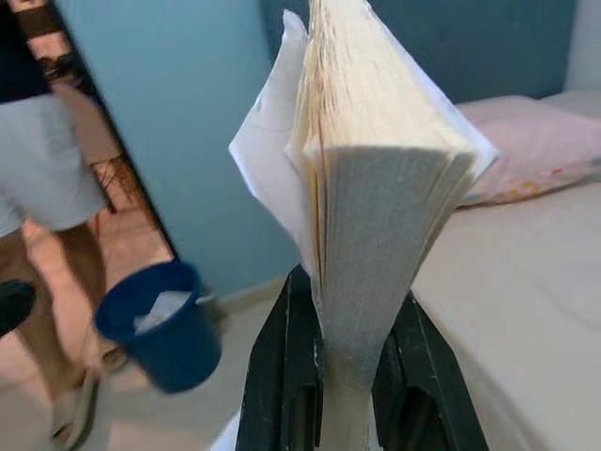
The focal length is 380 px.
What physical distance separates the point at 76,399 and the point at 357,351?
123.2 centimetres

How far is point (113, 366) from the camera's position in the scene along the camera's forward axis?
118.3cm

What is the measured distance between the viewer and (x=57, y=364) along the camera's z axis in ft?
3.484

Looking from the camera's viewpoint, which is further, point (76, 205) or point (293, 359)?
point (76, 205)

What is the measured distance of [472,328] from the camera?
0.539 m

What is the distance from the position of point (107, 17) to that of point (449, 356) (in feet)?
3.316

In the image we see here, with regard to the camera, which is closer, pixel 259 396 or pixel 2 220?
pixel 259 396

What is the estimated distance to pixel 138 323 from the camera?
113.8cm

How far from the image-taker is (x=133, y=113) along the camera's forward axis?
3.068 ft

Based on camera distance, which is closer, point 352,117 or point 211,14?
point 352,117

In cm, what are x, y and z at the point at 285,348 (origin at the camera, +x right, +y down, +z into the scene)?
(-0.3, 2.3, 6.7)

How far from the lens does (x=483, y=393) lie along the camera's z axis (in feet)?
1.599

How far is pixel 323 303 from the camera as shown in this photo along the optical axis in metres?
0.067

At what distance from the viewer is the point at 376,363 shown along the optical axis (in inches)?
2.94

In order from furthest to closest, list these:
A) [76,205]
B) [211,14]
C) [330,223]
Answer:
[76,205] → [211,14] → [330,223]

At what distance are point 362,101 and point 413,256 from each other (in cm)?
3.0

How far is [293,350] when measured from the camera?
2.61 inches

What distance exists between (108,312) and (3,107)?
56.5cm

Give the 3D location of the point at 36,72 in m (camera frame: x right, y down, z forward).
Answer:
(-0.645, -0.357, 0.925)

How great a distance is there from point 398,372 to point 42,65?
1162 millimetres

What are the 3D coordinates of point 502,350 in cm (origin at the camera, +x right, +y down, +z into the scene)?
(27.1, 17.6, 50.4)

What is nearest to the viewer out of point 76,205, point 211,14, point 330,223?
point 330,223
